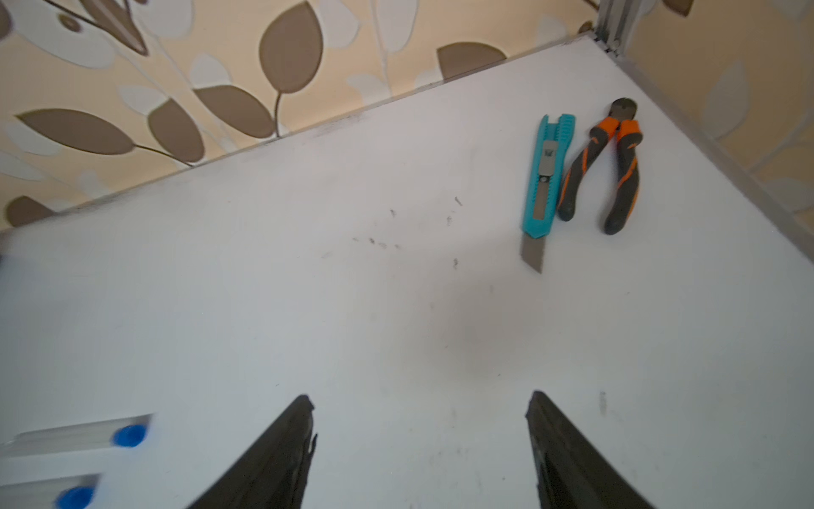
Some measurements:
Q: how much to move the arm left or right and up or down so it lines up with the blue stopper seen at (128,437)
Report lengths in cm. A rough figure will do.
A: left 26, down 17
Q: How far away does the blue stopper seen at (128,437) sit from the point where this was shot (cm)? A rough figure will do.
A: 26
